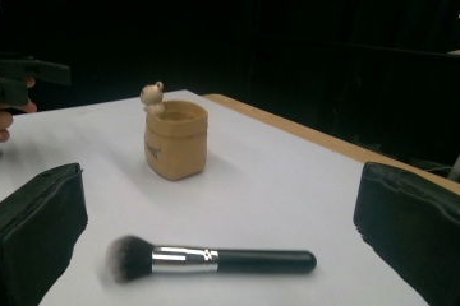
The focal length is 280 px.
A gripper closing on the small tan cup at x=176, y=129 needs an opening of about 2.9 inches.
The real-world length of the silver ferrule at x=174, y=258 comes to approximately 1.9 inches.
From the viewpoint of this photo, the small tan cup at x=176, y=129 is 12.0 inches away.
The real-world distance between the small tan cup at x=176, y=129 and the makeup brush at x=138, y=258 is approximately 5.7 inches.
